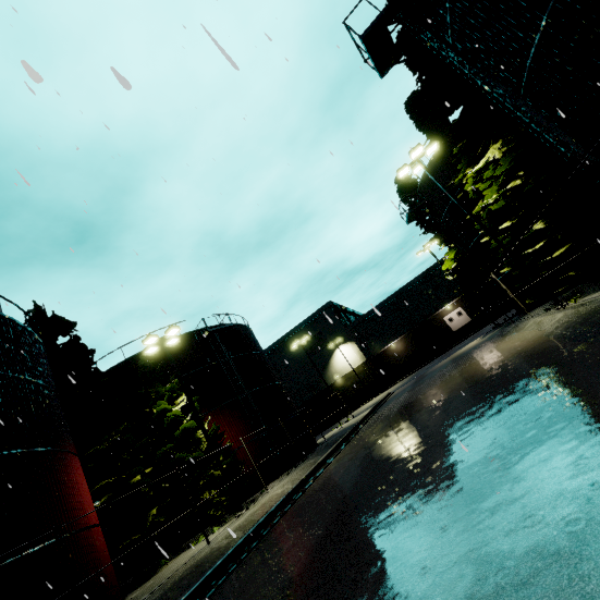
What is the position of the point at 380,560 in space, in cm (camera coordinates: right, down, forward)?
(96, 314, 441)

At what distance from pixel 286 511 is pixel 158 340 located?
40.0ft

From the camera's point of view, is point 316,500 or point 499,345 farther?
point 499,345

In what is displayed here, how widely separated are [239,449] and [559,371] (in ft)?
68.6

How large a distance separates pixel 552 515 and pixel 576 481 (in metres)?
0.50

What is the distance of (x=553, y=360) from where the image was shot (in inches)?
332

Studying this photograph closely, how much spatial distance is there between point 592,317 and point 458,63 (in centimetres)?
878

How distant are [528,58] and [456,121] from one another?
9.37m

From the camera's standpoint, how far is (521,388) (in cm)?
793

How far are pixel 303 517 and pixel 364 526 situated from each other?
12.5ft

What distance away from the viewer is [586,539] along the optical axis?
2.76 metres

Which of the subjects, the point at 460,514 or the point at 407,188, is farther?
the point at 407,188

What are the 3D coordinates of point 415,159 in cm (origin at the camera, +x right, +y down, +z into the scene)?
(618, -763, 1881)

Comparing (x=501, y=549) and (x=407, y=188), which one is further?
(x=407, y=188)

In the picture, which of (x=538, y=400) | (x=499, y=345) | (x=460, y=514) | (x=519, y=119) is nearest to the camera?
(x=460, y=514)

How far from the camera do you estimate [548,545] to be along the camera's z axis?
2946mm

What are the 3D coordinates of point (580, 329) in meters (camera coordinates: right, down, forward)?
(7.41, 0.75, 9.65)

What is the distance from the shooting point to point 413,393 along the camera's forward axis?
22.7m

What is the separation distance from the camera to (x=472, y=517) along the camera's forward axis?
4047 millimetres

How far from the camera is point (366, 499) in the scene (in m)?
7.19

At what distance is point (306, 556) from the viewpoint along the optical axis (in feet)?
20.2

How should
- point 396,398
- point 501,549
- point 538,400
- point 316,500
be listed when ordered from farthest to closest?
point 396,398
point 316,500
point 538,400
point 501,549

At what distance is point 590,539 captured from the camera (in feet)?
8.98
